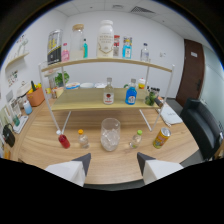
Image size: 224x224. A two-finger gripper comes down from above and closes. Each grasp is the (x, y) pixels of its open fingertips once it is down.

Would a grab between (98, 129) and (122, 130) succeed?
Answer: Yes

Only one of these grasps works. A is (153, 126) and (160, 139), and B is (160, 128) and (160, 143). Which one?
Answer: B

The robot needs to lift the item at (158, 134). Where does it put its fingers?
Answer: [[159, 129], [167, 144]]

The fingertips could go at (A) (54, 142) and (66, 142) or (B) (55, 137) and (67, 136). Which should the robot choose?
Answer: B

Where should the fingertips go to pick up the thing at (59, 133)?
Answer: [[55, 138], [66, 135]]

